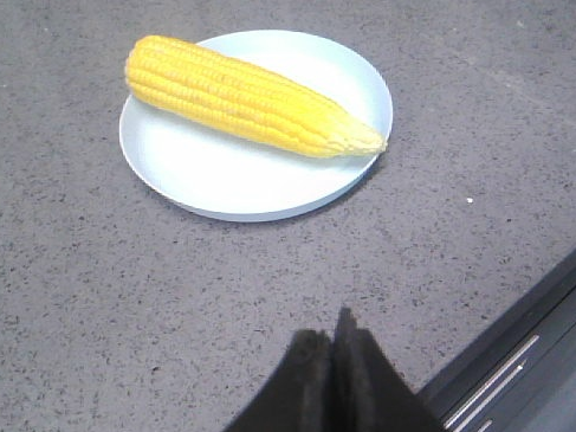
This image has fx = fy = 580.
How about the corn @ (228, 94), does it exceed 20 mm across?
Yes

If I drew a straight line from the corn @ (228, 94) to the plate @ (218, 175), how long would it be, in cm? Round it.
roughly 5 cm

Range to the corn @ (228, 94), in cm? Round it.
Roughly 36 cm from the viewpoint.

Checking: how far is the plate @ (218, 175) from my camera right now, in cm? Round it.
The depth is 38 cm.

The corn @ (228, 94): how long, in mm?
close to 176 mm

